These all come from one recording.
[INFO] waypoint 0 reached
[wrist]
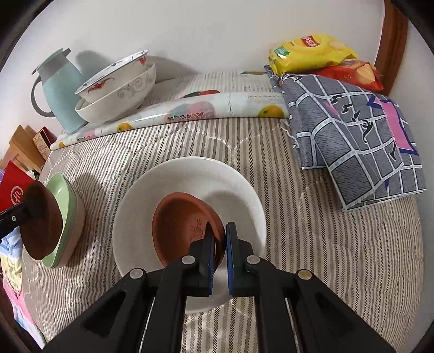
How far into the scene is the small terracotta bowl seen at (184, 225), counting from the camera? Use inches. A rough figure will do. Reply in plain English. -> As far as I can tell, the small terracotta bowl seen at (184, 225) is 5 in from the camera.
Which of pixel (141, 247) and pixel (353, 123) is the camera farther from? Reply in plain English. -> Of pixel (141, 247) and pixel (353, 123), the camera is farther from pixel (353, 123).
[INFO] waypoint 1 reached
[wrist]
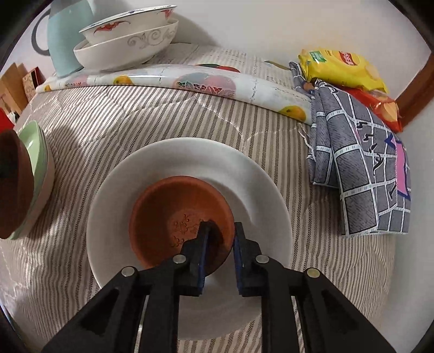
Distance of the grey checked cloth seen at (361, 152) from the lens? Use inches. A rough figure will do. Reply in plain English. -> The camera is separated from the grey checked cloth seen at (361, 152) by 5 in.
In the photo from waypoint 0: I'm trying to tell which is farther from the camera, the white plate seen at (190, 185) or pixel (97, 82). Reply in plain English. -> Of the white plate seen at (190, 185) and pixel (97, 82), the one with the larger depth is pixel (97, 82).
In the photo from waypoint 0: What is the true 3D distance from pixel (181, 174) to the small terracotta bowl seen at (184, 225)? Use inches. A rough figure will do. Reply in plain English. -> The direct distance between pixel (181, 174) and the small terracotta bowl seen at (184, 225) works out to 2 in.
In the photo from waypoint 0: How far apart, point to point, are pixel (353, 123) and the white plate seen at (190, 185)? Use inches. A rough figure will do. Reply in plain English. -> The 3D distance between pixel (353, 123) and the white plate seen at (190, 185) comes to 9 in.
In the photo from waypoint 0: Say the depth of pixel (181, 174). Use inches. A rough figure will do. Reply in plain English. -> Relative to the camera, pixel (181, 174) sits at a depth of 6 in.
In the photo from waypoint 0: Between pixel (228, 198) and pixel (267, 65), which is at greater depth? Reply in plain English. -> When pixel (228, 198) and pixel (267, 65) are compared by camera distance, the farther is pixel (267, 65).
